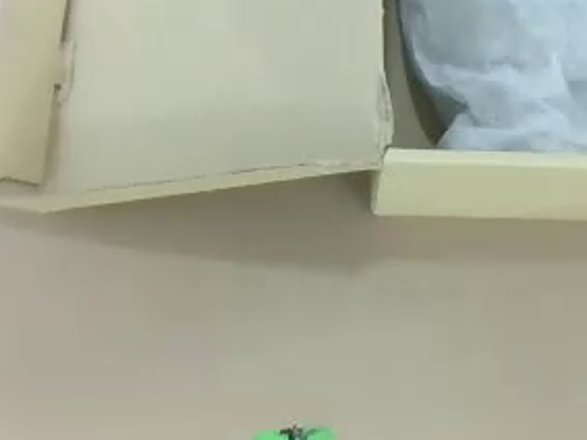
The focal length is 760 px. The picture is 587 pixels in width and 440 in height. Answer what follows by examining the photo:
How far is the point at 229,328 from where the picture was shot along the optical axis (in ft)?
1.234

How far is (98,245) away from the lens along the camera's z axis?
0.398 meters

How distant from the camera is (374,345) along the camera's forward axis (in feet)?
1.179

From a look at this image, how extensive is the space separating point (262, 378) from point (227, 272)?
0.056 meters

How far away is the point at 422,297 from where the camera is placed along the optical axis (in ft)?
1.172

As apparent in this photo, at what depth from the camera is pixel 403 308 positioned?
0.358m

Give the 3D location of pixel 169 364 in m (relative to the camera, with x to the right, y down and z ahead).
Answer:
(-0.064, 0.074, 0.380)

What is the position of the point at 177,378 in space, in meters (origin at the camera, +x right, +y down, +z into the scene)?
(-0.059, 0.081, 0.379)

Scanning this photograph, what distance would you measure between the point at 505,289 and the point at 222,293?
0.139m

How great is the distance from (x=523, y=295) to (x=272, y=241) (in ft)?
0.412

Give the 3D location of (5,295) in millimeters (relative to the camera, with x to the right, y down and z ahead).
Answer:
(-163, 43, 407)

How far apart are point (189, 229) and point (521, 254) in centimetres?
16.6

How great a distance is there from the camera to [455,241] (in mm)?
356

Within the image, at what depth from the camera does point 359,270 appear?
14.37 inches

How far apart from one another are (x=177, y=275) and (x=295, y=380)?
82 millimetres

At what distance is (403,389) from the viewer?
353mm

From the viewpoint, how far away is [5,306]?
406mm
